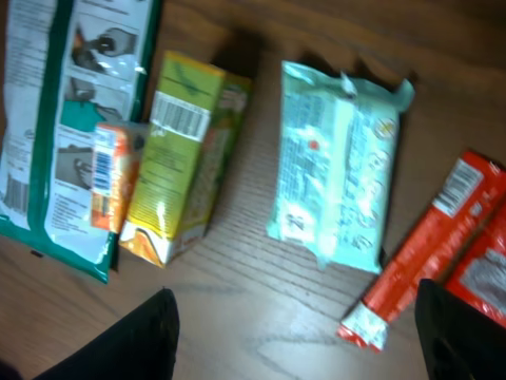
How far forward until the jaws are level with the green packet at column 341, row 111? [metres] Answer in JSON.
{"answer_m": 0.134}
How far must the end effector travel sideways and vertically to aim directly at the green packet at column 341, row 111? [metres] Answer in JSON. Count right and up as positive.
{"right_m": 0.031, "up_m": 0.028}
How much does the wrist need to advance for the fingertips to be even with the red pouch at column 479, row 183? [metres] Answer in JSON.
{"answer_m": 0.120}
